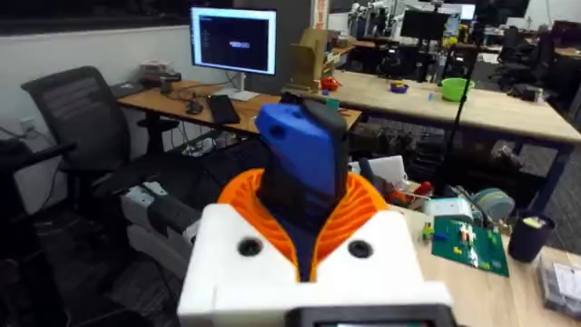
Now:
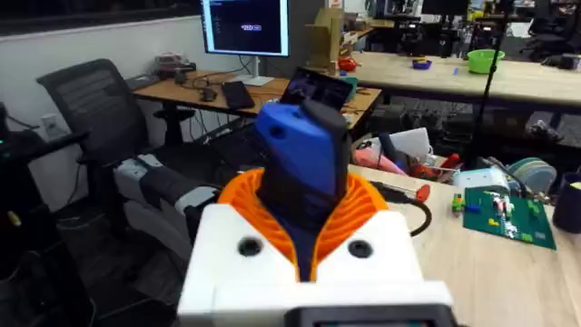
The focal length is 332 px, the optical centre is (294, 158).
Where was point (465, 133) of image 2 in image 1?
[436, 155]
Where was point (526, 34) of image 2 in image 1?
[496, 61]
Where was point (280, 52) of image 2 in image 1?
[266, 70]
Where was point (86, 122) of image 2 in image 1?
[71, 129]
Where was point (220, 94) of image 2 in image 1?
[205, 108]
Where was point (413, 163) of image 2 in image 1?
[389, 188]
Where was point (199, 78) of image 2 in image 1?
[184, 89]
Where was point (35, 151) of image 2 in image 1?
[23, 162]
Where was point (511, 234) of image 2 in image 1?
[472, 262]
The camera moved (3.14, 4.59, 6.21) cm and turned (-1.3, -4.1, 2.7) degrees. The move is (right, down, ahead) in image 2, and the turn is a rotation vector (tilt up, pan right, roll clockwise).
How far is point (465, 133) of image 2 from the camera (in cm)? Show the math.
Same point in image 1: (436, 155)
Lens distortion: small
With the camera's turn undone = (436, 155) rotated by (1.3, 4.1, -2.7) degrees = (465, 140)
Parallax in y = 140 - 133 = 7 px, too small to triangulate
Depth by eye ≈ 255.2 cm
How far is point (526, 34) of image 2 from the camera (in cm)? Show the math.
Same point in image 1: (496, 61)
Lens distortion: small
With the camera's turn undone = (496, 61) rotated by (1.3, 4.1, -2.7) degrees = (526, 37)
Parallax in y = 37 - 34 = 3 px, too small to triangulate
Depth by eye ≈ 604.1 cm
